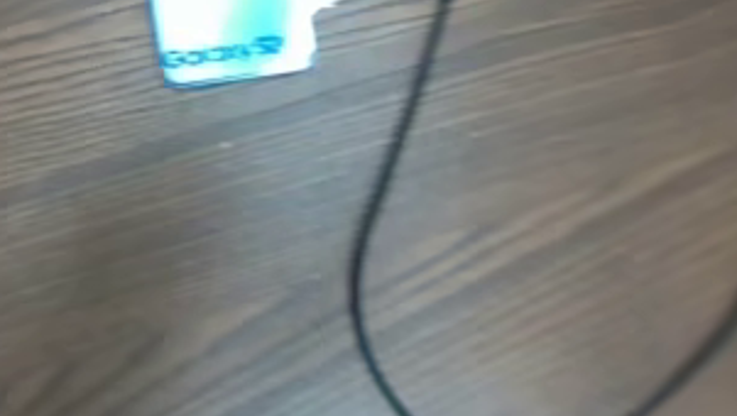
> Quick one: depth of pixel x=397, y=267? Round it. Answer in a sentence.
Pixel x=397, y=267 sits about 42 centimeters away.
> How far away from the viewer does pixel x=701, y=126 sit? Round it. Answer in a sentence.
The depth is 45 centimeters.
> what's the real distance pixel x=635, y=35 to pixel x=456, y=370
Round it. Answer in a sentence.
It comes to 21 centimeters.
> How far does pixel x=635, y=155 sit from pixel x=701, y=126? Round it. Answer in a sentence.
They're about 4 centimeters apart.
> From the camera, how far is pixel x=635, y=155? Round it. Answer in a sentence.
It's roughly 44 centimeters from the lens.
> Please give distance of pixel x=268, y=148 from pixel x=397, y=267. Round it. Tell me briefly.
9 centimeters
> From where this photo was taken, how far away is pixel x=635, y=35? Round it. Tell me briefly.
Estimated at 44 centimeters.
